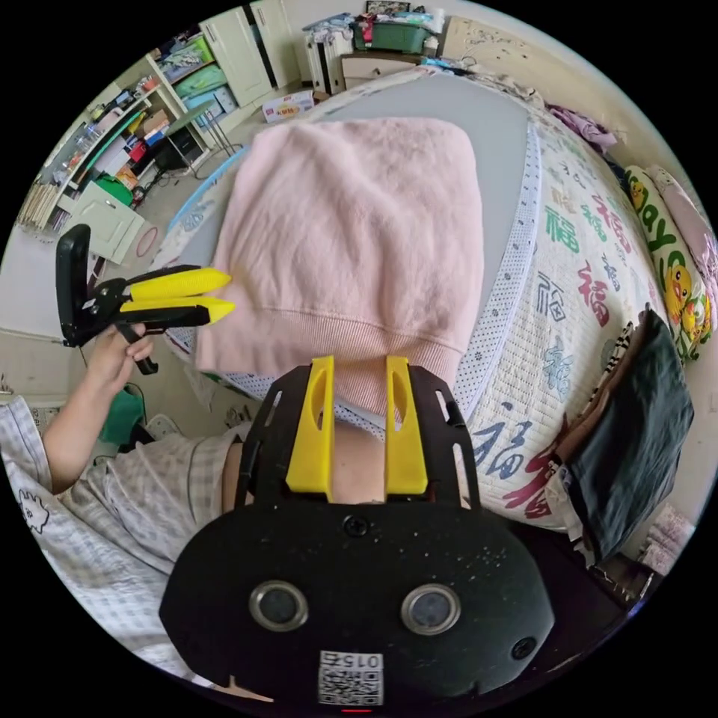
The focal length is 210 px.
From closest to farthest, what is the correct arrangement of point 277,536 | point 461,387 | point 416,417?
point 277,536 < point 416,417 < point 461,387

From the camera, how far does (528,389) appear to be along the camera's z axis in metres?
0.226

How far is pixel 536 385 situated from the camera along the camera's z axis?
0.225m

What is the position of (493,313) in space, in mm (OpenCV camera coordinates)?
(158, -60, 218)

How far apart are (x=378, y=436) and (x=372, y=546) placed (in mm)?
176

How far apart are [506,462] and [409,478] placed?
0.258 meters

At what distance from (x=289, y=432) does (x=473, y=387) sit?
201mm

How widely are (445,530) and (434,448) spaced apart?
3.1cm

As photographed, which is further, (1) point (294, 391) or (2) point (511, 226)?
(2) point (511, 226)

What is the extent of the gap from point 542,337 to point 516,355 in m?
0.058

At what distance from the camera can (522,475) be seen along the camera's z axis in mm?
221

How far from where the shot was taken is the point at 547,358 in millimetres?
225

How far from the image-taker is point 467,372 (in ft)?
0.681

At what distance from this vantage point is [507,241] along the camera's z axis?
23.3 cm

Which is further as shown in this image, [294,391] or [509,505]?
[509,505]

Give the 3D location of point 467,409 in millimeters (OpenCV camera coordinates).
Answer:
(115, 48, 208)

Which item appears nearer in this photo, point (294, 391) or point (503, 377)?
point (294, 391)

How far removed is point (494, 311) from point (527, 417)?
14.8 centimetres

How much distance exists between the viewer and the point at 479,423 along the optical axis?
0.730 feet

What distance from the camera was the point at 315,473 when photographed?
6.2 cm

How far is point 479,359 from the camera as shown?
0.687 feet

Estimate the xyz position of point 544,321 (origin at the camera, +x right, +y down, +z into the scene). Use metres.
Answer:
(0.262, -0.060, 0.228)

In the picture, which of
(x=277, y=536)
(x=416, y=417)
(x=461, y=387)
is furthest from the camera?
(x=461, y=387)
